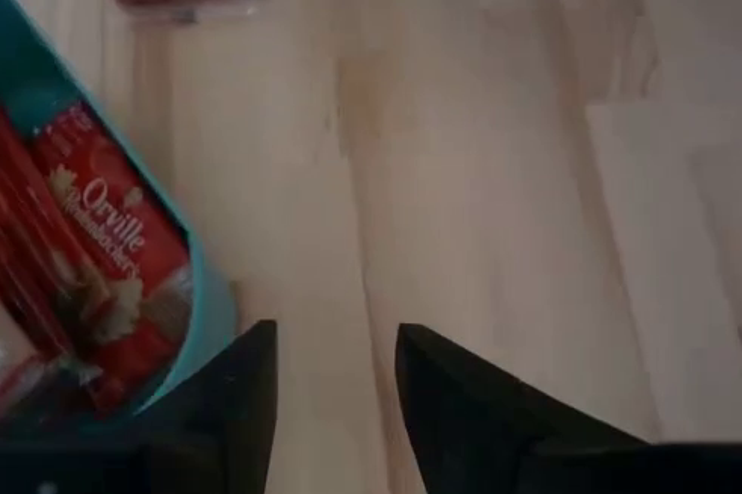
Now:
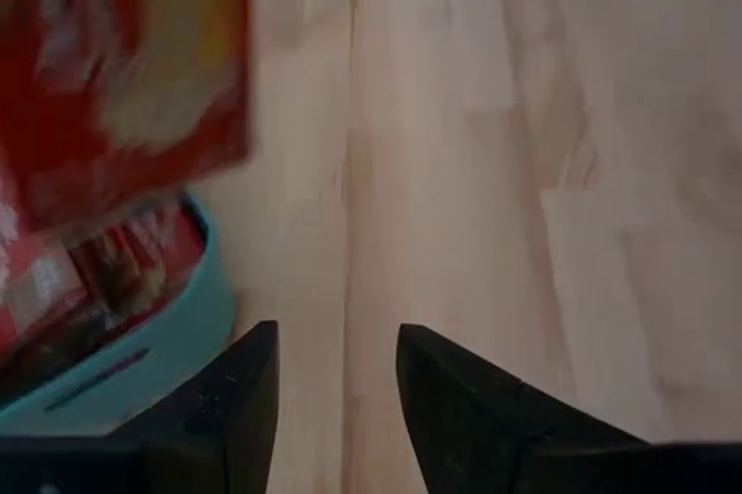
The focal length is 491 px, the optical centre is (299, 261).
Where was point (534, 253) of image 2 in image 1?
[584, 190]
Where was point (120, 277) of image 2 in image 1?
[83, 302]
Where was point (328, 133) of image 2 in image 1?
[310, 57]
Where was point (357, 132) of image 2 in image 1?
[347, 51]
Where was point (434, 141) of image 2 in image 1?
[446, 52]
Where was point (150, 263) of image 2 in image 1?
[119, 274]
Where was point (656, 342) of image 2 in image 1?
[737, 285]
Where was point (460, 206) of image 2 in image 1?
[488, 138]
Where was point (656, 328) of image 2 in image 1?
[736, 268]
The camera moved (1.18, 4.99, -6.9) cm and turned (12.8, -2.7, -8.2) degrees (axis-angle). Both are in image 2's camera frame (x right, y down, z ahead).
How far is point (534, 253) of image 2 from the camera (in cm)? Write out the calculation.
Same point in image 1: (584, 190)
Lens distortion: small
With the camera's turn undone = (584, 190) rotated by (-12.8, 2.7, 8.2) degrees = (616, 344)
Disparity in y = 344 - 253 = 91 px
Pixels from centre = 344 - 261 = 83 px
Depth = (focal length * move down - pixels from centre * move ahead) / disparity = (491 * 4.99 - 83 * (-6.9)) / 91 = (2450.09 - (-572.7)) / 91 = 3022.79 / 91 = 33.2 cm
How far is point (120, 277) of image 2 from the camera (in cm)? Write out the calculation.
Same point in image 1: (83, 302)
Lens distortion: small
With the camera's turn undone = (83, 302) rotated by (-12.8, 2.7, 8.2) degrees = (91, 383)
Disparity in y = 383 - 277 = 106 px
Pixels from centre = 383 - 261 = 122 px
Depth = (focal length * move down - pixels from centre * move ahead) / disparity = (491 * 4.99 - 122 * (-6.9)) / 106 = (2450.09 - (-841.8)) / 106 = 3291.89 / 106 = 31.1 cm
